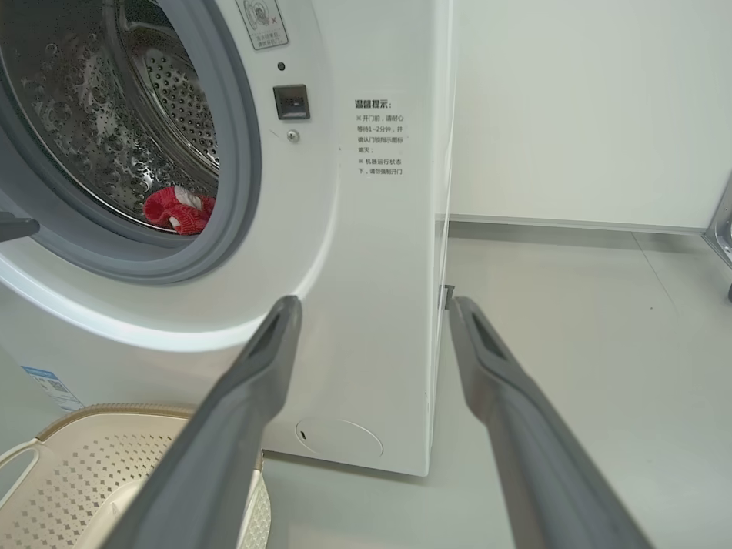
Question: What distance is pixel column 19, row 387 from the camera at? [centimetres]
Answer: 63.4

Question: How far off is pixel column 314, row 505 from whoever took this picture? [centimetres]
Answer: 45.2

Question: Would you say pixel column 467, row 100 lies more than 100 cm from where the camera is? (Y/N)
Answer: N.

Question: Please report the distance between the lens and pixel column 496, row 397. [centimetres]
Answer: 7.4

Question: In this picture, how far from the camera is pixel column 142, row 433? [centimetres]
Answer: 43.8

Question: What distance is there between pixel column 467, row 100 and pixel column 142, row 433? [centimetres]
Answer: 74.8

